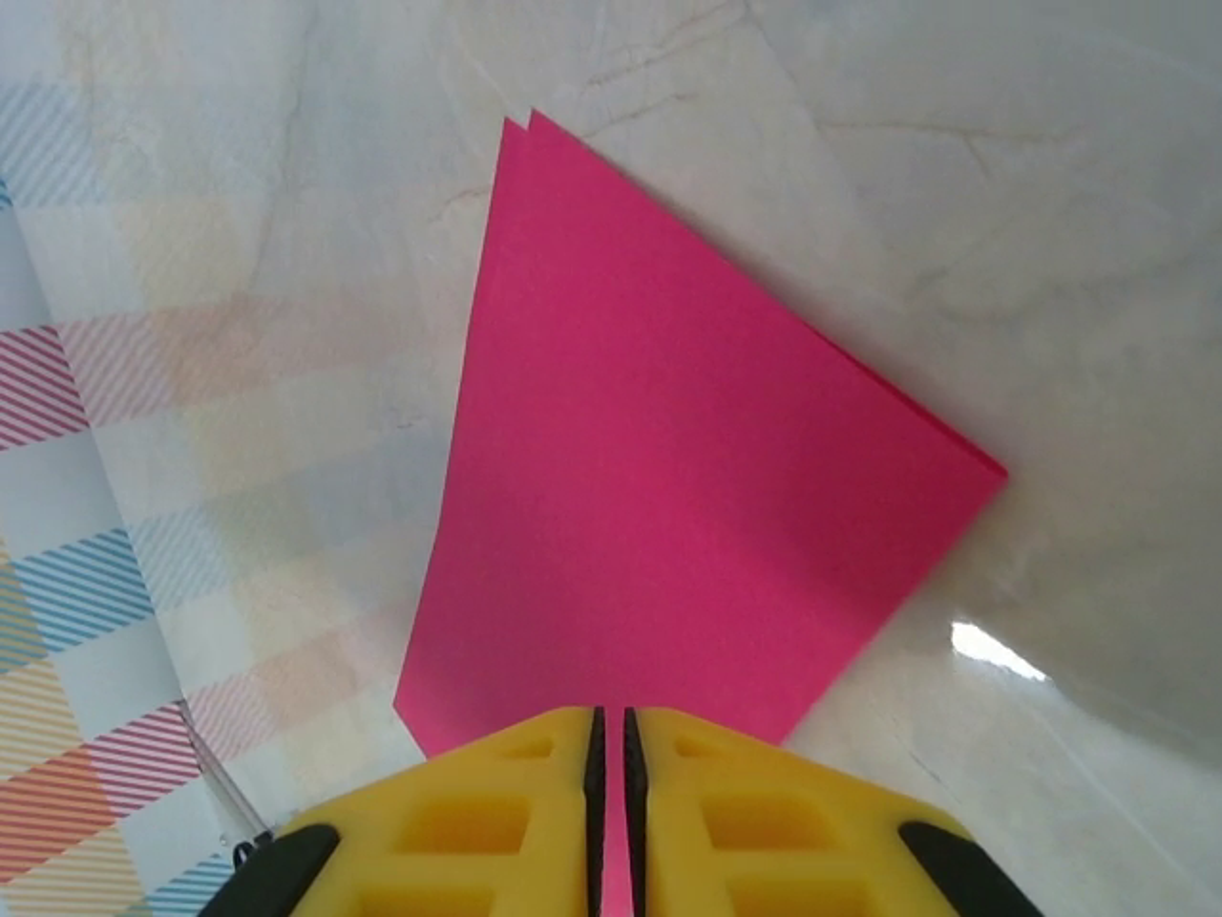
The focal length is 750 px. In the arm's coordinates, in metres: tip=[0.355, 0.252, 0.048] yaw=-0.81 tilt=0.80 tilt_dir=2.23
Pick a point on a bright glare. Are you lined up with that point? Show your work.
Bright glare: at (969, 640)
Going straight down, the gripper lands at: (783, 622)
Offset right in the picture ≈ 0.026 m
Offset up in the picture ≈ 0.010 m, after correcting for the viewing angle (in raw pixels, the point is below the landing spot)
Picture right, in the arm's axes = (cos(yaw), sin(yaw)) = (cos(-0.81), sin(-0.81)) = (0.689, -0.724)
Picture up, in the arm's axes = (-sin(yaw), cos(yaw)) = (0.724, 0.689)
Move = offset right × picture right + offset up × picture up = 0.026 × (0.689, -0.724) + 0.010 × (0.724, 0.689) = (0.025, -0.012) m
Target = tip + move = (0.355, 0.252) + (0.025, -0.012) = (0.380, 0.240) m
Length of the move = √(0.025² + (-0.012)²) = 0.028 m
Lined up (within 0.02 m)? 0.028 ≥ 0.02, so no
